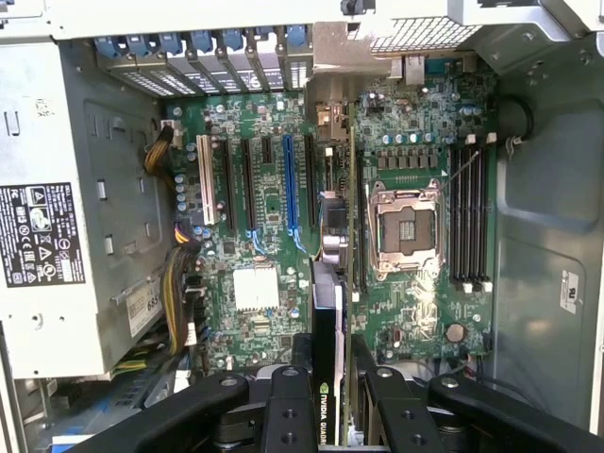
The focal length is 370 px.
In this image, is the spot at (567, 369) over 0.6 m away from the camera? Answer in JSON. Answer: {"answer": false}
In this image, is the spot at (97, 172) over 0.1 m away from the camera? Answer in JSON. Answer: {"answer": true}
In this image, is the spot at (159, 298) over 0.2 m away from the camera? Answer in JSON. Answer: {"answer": true}
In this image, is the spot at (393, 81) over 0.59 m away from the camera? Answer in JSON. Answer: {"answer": false}
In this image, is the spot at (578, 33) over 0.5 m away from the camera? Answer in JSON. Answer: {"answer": false}
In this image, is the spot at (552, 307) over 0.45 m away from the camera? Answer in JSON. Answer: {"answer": false}
